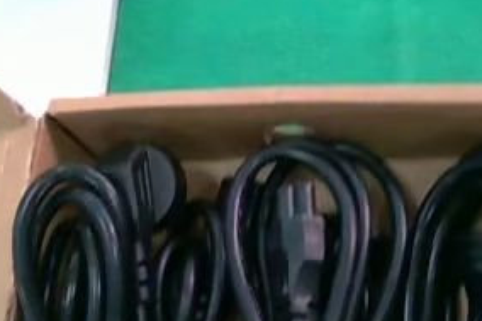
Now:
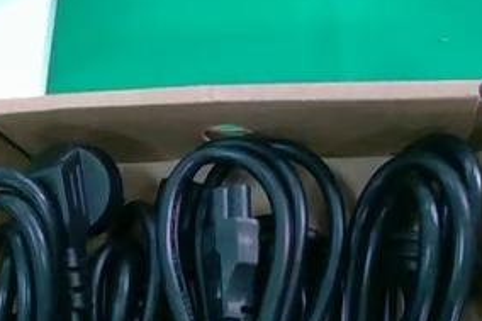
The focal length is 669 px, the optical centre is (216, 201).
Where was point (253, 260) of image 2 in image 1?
[319, 258]
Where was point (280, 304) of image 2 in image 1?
[346, 302]
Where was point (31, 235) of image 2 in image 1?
[103, 230]
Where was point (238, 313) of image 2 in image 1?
[305, 308]
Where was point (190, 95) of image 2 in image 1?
[258, 96]
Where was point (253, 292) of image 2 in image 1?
[319, 289]
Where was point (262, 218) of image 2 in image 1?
[326, 216]
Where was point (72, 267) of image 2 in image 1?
[139, 261]
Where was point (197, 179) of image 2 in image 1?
[260, 178]
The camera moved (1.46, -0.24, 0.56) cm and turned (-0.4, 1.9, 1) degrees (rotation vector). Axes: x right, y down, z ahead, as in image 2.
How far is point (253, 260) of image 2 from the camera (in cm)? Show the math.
In image 1: (319, 258)
Lens distortion: small
With the camera's turn undone = (319, 258) rotated by (0.4, -1.9, -1) degrees = (297, 251)
Parallax in x = 297 − 253 = 44 px
Pixels from centre = 297 − 216 = 81 px
Depth = (focal length × move right − pixels from centre × move ahead) / parallax = (669 × 1.46 − 81 × 0.56) / 44 = (976.74 − 45.36) / 44 = 931.38 / 44 = 21.2 cm
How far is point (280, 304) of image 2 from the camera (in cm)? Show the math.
In image 1: (346, 302)
Lens distortion: small
With the camera's turn undone = (346, 302) rotated by (0.4, -1.9, -1) degrees = (325, 295)
Parallax in x = 325 − 280 = 45 px
Pixels from centre = 325 − 216 = 109 px
Depth = (focal length × move right − pixels from centre × move ahead) / parallax = (669 × 1.46 − 109 × 0.56) / 45 = (976.74 − 61.04) / 45 = 915.7 / 45 = 20.3 cm
